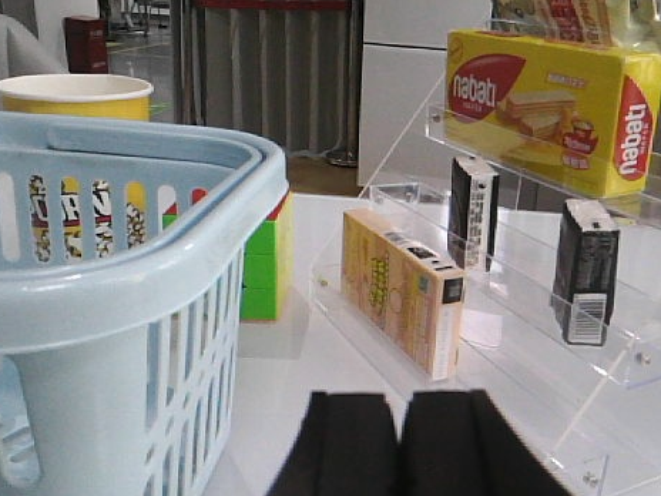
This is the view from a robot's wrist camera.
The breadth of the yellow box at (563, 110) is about 9.0 cm.
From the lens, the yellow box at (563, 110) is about 47.4 cm away.
